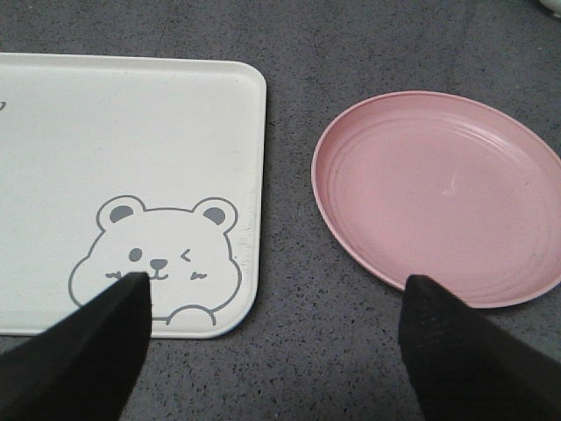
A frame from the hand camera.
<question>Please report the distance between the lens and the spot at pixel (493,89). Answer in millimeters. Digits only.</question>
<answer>432</answer>
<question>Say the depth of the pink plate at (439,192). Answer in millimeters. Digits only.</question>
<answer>348</answer>
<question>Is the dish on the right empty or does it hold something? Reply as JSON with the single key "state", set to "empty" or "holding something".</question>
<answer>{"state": "empty"}</answer>
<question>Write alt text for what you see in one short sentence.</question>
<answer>A white tray with a winking bear drawing sits beside a pink oval plate on a dark speckled surface.</answer>
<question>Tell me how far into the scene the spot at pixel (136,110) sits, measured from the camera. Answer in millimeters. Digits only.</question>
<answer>393</answer>
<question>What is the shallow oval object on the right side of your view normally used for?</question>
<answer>Serving or holding food</answer>
